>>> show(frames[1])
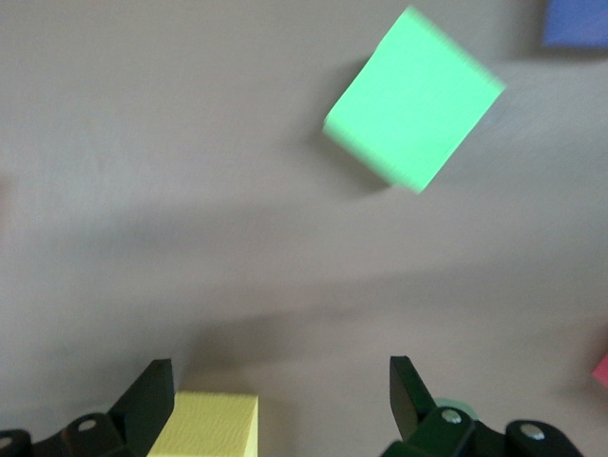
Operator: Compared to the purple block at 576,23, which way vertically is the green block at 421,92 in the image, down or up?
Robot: down
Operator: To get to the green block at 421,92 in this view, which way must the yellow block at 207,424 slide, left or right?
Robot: right
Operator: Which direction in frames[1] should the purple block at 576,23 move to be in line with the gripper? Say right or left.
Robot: left
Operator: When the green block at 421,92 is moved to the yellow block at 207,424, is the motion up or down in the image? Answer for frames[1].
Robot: down
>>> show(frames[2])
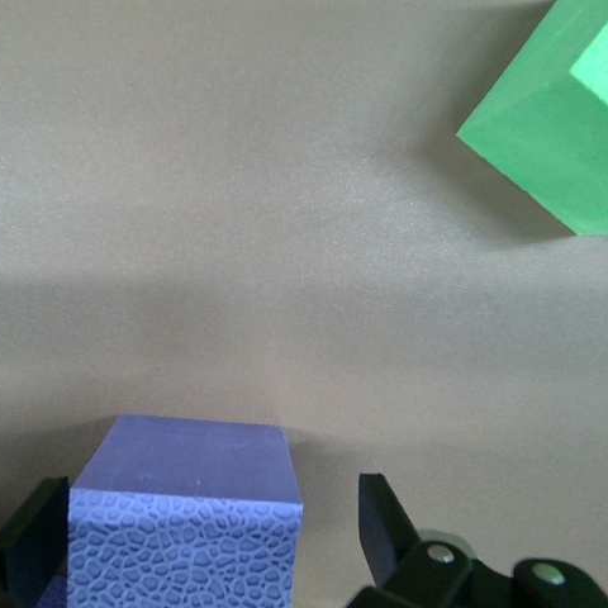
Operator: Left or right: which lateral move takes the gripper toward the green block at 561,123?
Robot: right
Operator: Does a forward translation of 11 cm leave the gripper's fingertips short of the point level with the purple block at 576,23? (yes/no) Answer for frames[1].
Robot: no
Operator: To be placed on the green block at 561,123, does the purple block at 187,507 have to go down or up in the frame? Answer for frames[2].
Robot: up
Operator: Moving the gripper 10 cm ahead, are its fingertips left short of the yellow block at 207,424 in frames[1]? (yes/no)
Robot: no
